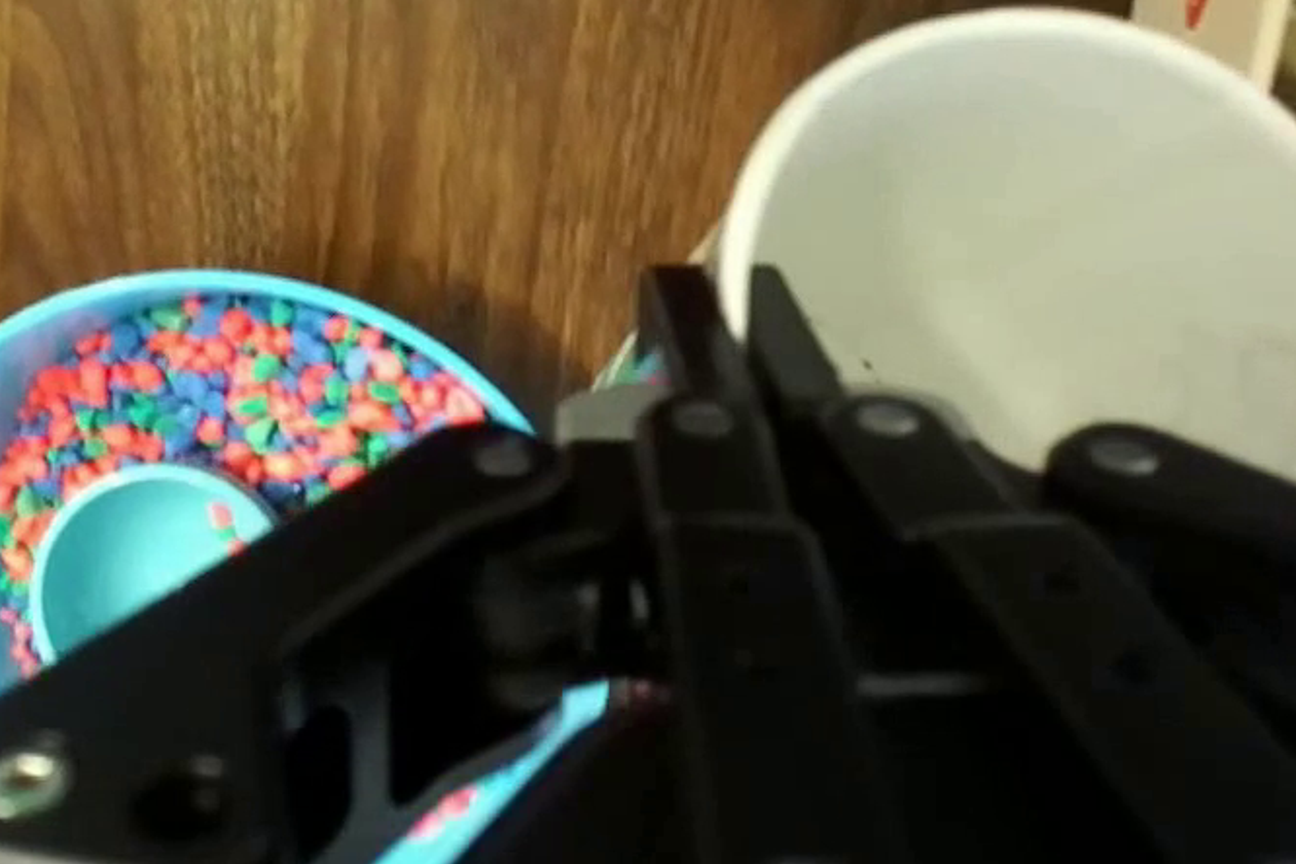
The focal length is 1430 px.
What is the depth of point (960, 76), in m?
0.182
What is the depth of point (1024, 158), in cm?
19.1
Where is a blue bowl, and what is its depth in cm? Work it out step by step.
Position in the image: (131, 541)
Edges: (27, 600), (229, 479)
Apparent size = √((229 − 27)² + (600 − 479)²) = 235 px
Physical size ≈ 5.8 cm
Depth = focal length × physical size ÷ apparent size = 1430 × 5.8 ÷ 235 = 35.3 cm
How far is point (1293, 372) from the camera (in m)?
0.180
